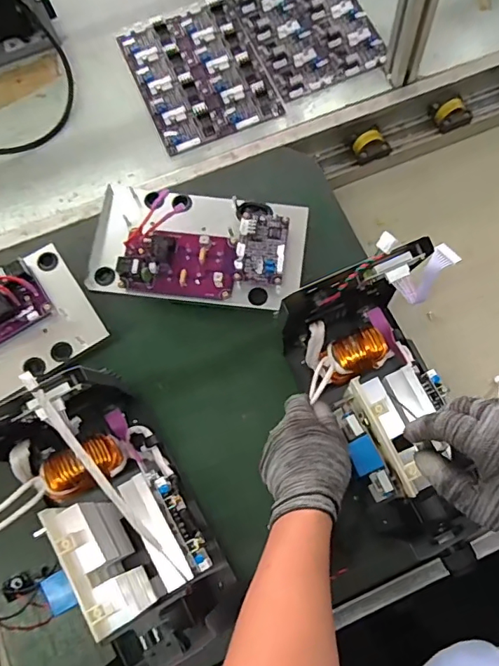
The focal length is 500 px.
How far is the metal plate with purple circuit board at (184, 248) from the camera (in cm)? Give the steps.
Endpoints: (93, 238), (303, 262)
Physical size ≈ 26.7 cm
Apparent size = √((303 − 93)² + (262 − 238)²) = 211 px
Depth = focal length × physical size ÷ apparent size = 500 × 26.7 ÷ 211 = 63.3 cm
